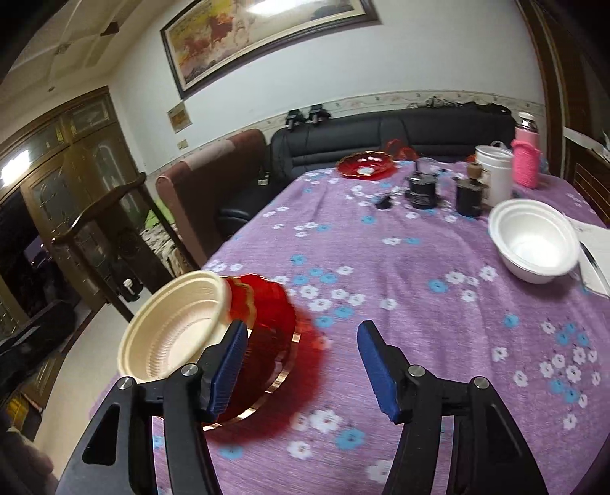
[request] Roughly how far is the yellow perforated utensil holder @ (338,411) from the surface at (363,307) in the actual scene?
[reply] This photo doesn't show any yellow perforated utensil holder.
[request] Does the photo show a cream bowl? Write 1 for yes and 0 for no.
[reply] 1
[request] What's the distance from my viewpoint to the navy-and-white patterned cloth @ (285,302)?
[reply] I don't see a navy-and-white patterned cloth.
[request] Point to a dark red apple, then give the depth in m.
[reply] This photo doesn't show any dark red apple.
